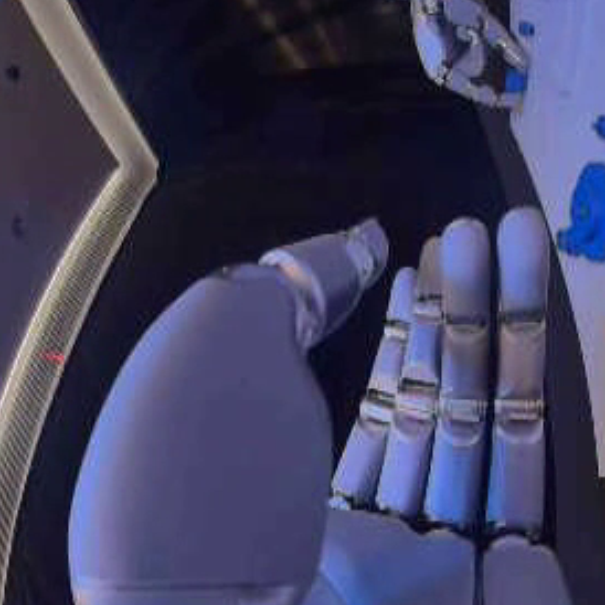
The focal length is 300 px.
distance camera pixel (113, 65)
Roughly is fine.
5 feet.
